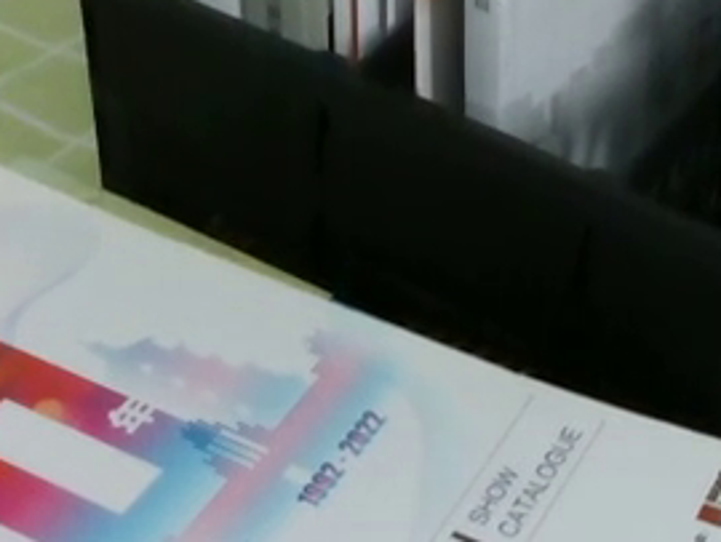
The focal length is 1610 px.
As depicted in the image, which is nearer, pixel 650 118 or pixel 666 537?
pixel 666 537

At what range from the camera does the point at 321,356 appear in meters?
0.398

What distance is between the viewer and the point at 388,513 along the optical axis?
359mm

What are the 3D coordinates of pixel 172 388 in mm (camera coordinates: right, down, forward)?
(-45, 28, 389)

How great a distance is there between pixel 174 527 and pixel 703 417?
0.455 ft

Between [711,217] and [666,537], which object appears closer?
[666,537]

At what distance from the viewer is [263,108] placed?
1.463ft

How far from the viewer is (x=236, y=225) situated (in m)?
0.485

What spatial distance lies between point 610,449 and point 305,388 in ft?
0.243

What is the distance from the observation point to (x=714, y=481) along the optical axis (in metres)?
0.360

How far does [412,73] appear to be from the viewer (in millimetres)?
470

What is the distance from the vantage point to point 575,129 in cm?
47.7

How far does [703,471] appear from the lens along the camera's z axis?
363mm

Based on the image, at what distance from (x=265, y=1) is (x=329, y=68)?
0.047m

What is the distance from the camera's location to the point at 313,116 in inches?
17.08

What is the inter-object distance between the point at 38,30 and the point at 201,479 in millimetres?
338

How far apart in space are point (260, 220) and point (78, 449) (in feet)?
0.400

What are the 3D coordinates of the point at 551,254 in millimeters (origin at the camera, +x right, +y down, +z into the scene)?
(48, -4, 407)

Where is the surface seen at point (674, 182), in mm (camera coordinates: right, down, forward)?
(86, -24, 441)

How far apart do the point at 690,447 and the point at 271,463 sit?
0.315 ft
